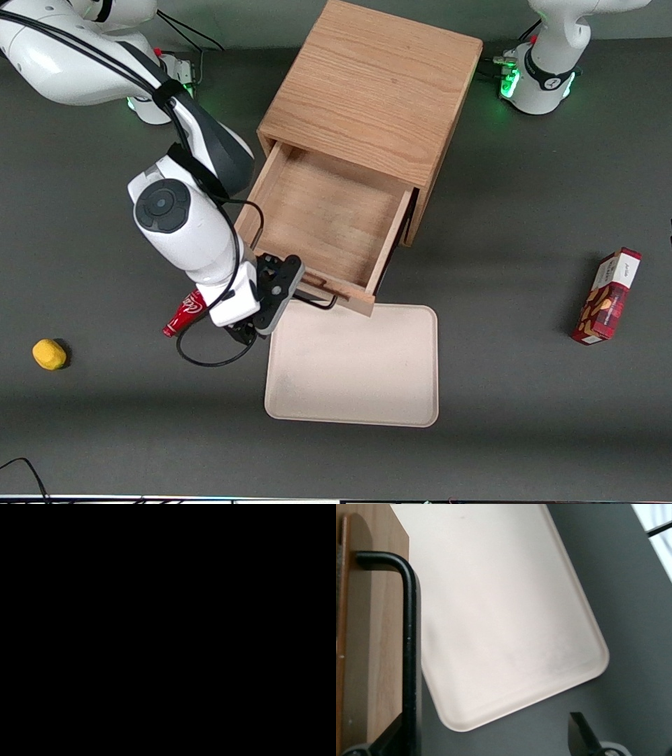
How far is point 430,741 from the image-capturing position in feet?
1.24

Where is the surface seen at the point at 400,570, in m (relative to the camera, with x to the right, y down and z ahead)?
(-0.055, -0.032, 0.137)

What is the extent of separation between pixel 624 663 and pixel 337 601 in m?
0.40

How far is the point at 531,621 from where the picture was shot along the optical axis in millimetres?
406

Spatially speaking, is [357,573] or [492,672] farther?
[492,672]

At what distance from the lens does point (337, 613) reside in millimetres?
126

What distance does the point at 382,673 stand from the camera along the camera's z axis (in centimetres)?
16.7

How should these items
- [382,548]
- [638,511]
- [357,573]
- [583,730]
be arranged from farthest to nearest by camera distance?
1. [638,511]
2. [382,548]
3. [357,573]
4. [583,730]

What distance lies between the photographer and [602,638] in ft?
1.34

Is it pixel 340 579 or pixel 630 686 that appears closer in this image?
pixel 340 579

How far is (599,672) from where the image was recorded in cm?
40.3

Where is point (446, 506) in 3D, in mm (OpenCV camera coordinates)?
(-94, -202, 419)

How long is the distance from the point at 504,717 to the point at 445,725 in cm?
8.7

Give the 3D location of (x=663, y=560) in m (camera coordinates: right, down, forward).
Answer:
(0.271, -0.118, 0.433)

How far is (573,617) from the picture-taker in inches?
16.18

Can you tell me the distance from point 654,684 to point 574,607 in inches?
6.94

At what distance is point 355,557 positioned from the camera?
139mm

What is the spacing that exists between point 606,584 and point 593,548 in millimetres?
63

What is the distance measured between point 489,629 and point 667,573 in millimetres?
313

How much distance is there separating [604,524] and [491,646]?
0.28 metres

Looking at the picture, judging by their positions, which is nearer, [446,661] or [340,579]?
[340,579]

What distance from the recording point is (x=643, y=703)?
15.85 inches

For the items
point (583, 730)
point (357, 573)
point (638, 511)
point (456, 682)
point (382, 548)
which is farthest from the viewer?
point (638, 511)
